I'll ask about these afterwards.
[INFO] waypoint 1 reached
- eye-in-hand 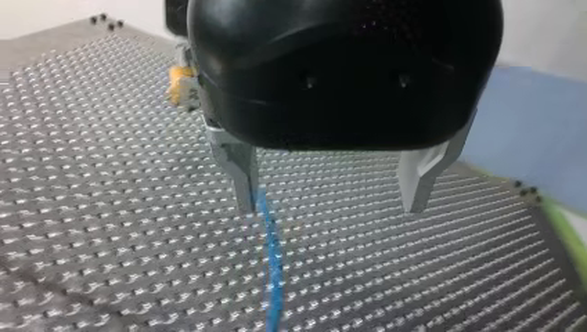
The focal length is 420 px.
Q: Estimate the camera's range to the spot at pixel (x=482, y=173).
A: Roughly 74.7 cm.
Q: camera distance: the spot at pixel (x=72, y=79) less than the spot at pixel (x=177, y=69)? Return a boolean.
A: False
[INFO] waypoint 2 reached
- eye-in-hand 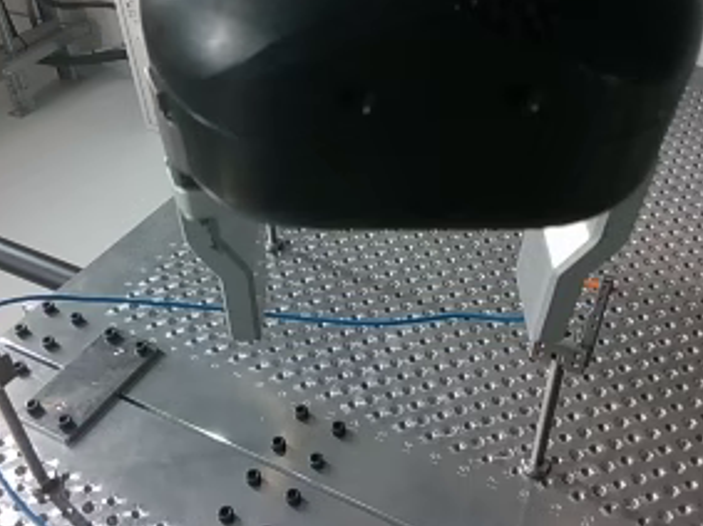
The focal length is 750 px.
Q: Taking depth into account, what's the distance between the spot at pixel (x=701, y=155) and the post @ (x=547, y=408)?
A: Roughly 44.7 cm.
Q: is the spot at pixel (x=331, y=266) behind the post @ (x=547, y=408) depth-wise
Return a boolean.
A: True
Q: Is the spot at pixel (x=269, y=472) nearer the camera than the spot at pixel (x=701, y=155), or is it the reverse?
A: The spot at pixel (x=269, y=472).
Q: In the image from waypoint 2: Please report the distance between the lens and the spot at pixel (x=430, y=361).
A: Roughly 56.9 cm.
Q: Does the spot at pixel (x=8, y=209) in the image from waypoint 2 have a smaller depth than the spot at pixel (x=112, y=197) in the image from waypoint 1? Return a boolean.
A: False
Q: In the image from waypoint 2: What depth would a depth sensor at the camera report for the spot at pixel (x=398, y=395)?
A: Roughly 54.4 cm.
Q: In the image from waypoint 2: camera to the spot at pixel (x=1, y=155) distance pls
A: Roughly 219.7 cm.
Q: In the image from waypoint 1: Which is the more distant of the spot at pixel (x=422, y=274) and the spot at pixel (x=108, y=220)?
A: The spot at pixel (x=422, y=274).
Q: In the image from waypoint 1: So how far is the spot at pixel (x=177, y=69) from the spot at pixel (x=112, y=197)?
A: Roughly 15.4 cm.
